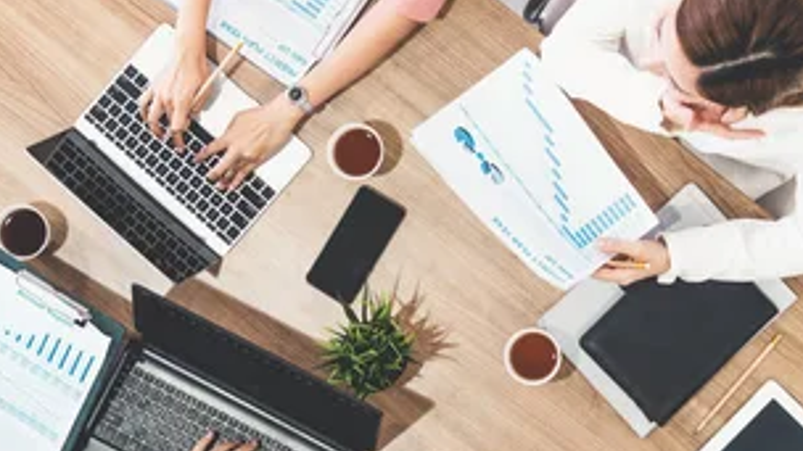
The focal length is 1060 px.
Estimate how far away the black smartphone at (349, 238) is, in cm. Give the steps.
Edges: (385, 194), (325, 295)
Real size across the line of sight ≈ 17.6 cm
Size in the image = √((385 − 325)² + (295 − 194)²) = 117 px
Depth = focal length × real size ÷ size in the image = 1060 × 17.6 ÷ 117 = 159.5 cm
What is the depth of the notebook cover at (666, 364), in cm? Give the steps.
Edges: (634, 407), (760, 287)
Real size across the line of sight ≈ 25.7 cm
Size in the image = √((760 − 634)² + (407 − 287)²) = 174 px
Depth = focal length × real size ÷ size in the image = 1060 × 25.7 ÷ 174 = 156.6 cm
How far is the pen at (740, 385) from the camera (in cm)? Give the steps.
Edges: (781, 334), (693, 436)
Real size across the line of sight ≈ 20.0 cm
Size in the image = √((781 − 693)² + (436 − 334)²) = 135 px
Depth = focal length × real size ÷ size in the image = 1060 × 20.0 ÷ 135 = 157.0 cm
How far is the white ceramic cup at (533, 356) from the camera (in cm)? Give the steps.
Edges: (503, 357), (563, 357)
Real size across the line of sight ≈ 8.8 cm
Size in the image = 563 − 503 = 60 px
Depth = focal length × real size ÷ size in the image = 1060 × 8.8 ÷ 60 = 155.5 cm
